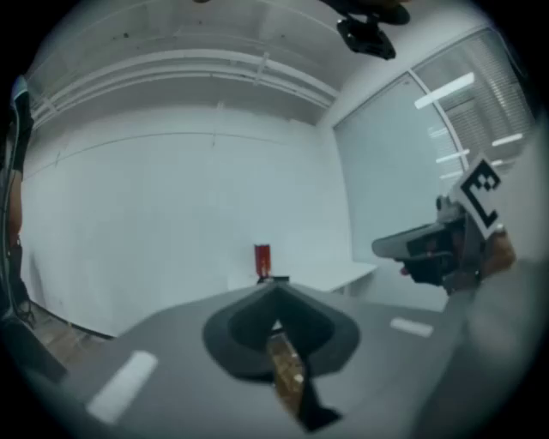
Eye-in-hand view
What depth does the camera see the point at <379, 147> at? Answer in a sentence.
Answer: The depth is 3.1ft.
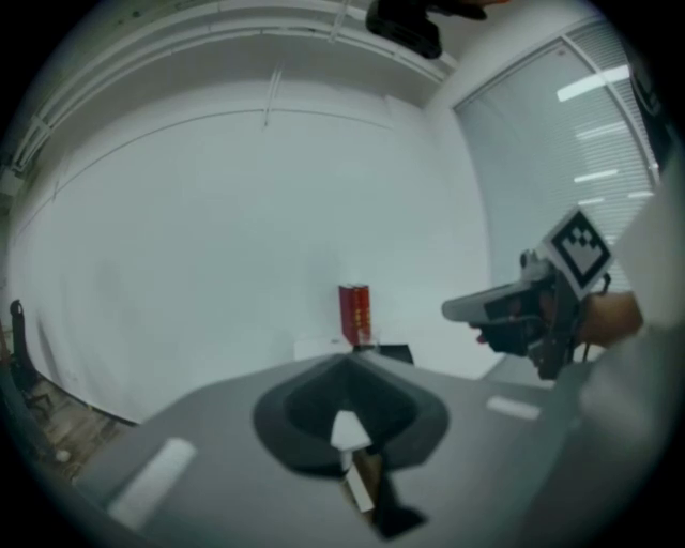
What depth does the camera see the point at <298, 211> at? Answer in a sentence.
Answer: The depth is 2.5ft.
